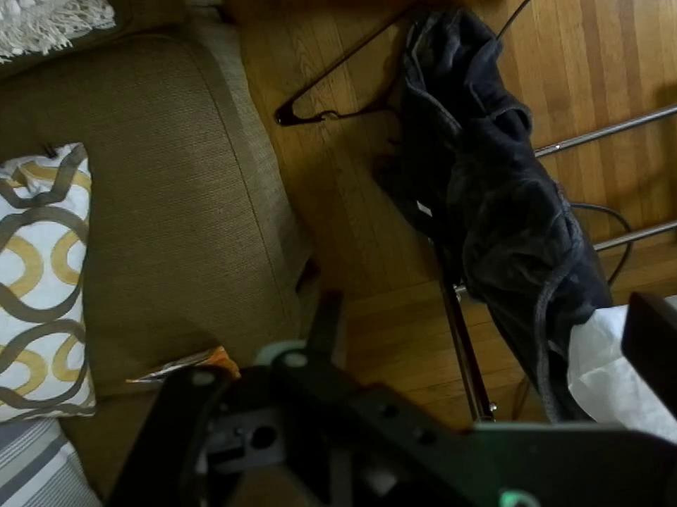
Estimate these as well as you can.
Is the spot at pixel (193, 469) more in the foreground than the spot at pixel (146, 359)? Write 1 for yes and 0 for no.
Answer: 1
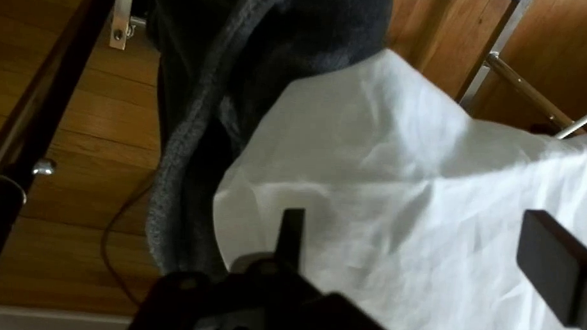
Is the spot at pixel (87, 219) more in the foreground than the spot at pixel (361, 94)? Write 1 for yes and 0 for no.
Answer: 0
